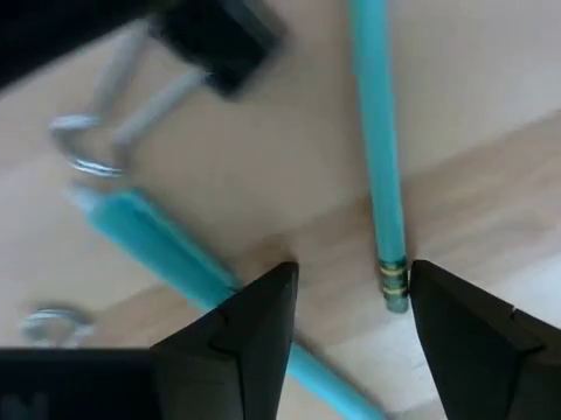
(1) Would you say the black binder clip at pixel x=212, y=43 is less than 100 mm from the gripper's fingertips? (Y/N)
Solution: Y
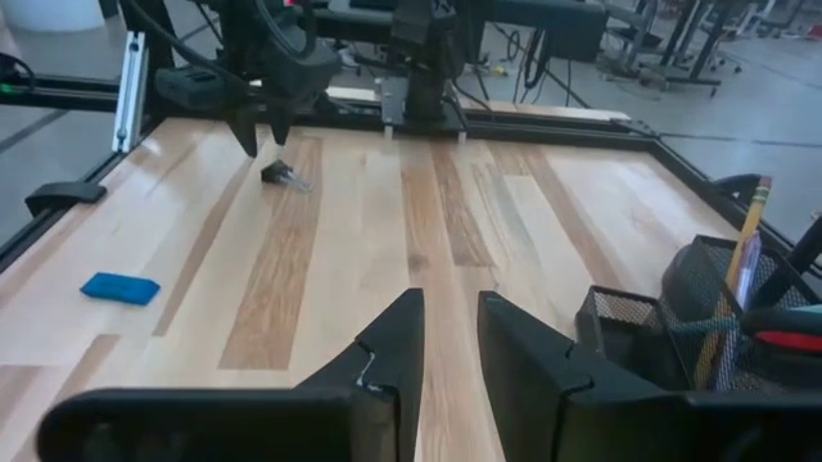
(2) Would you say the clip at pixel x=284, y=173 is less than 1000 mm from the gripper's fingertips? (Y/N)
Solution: Y
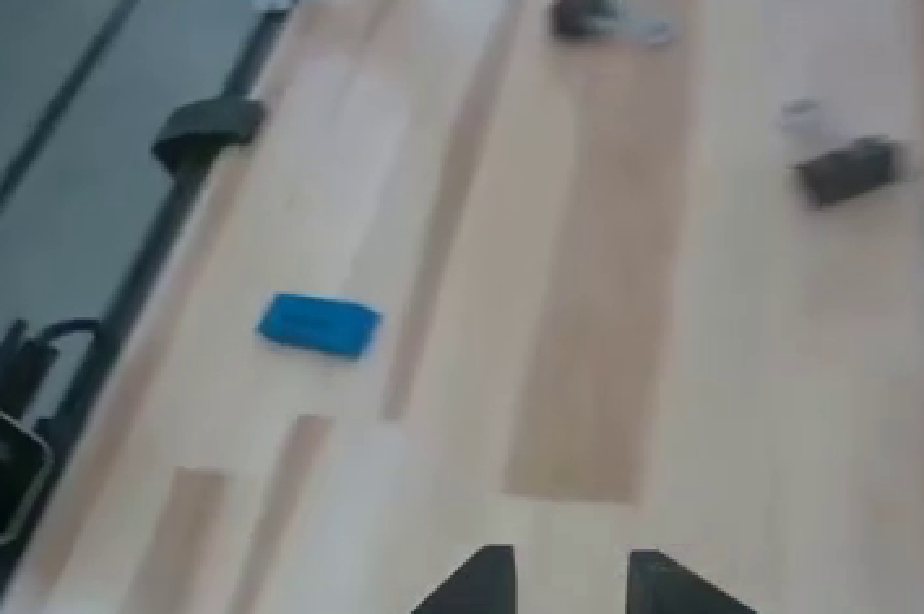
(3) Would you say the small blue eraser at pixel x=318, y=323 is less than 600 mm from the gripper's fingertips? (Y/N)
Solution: Y
